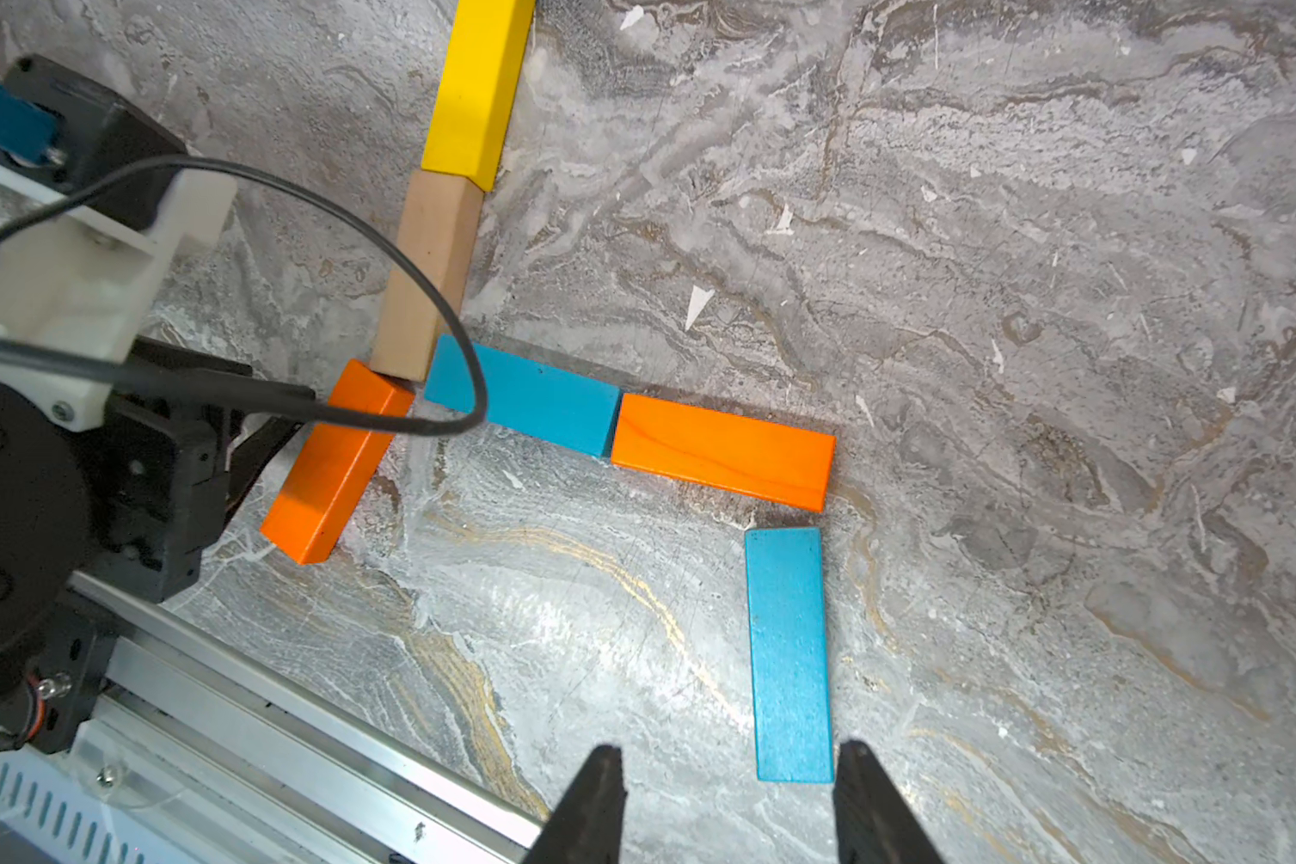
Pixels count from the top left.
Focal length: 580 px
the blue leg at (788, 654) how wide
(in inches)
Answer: About 1.2 in across.
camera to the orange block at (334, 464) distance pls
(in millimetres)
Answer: About 268 mm from the camera.
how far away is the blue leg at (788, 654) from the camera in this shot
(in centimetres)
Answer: 22.5 cm, roughly.
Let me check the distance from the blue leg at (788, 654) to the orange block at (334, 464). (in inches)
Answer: approx 8.7 in
